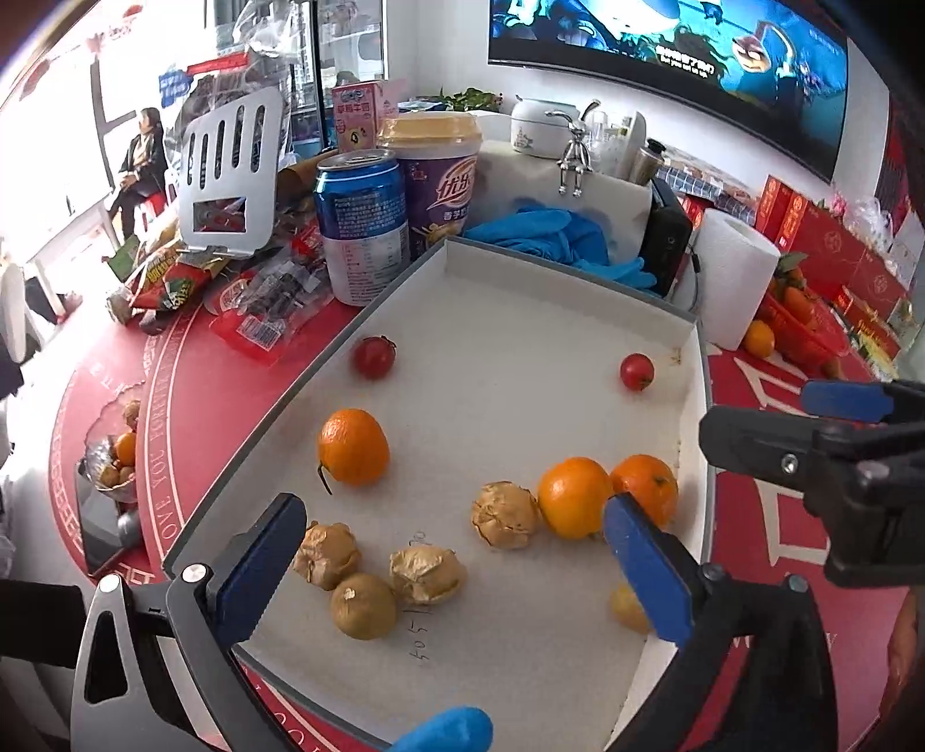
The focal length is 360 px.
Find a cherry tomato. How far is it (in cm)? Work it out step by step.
Pixel: (374, 353)
Opposite edges: (361, 374), (386, 338)
Size in the image = √((386 - 361)² + (374 - 338)²) = 44 px
Real size ≈ 2.5 cm
Depth = focal length · real size / size in the image = 360 · 2.5 / 44 = 20.5 cm
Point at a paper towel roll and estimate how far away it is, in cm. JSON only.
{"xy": [737, 257], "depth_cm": 18.8}
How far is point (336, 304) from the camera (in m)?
0.258
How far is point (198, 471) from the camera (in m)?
0.169
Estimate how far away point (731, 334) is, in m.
0.230
